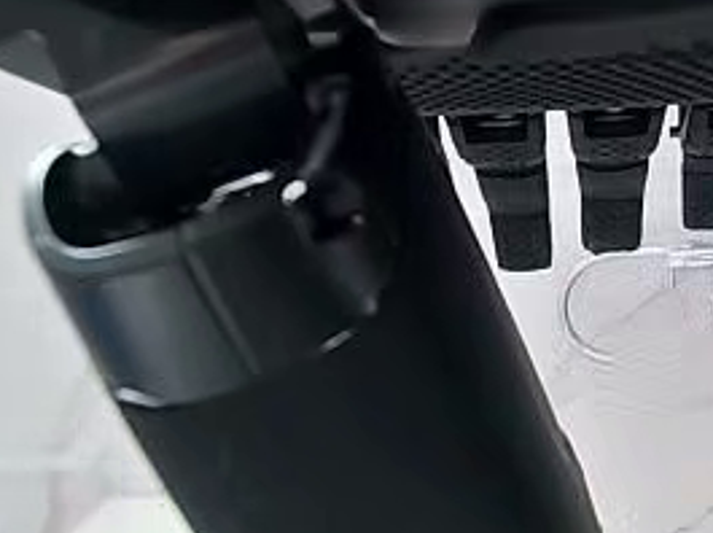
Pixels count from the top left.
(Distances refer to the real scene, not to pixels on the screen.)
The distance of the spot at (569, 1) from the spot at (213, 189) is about 3.0 cm.
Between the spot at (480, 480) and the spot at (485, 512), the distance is 0.3 cm.
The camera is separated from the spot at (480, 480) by 6.9 cm.
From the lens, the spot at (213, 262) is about 6.2 cm away.
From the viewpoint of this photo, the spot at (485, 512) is 7.0 cm away.
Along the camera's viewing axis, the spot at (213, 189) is 6.5 cm out.
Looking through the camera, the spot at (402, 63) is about 7.5 cm away.
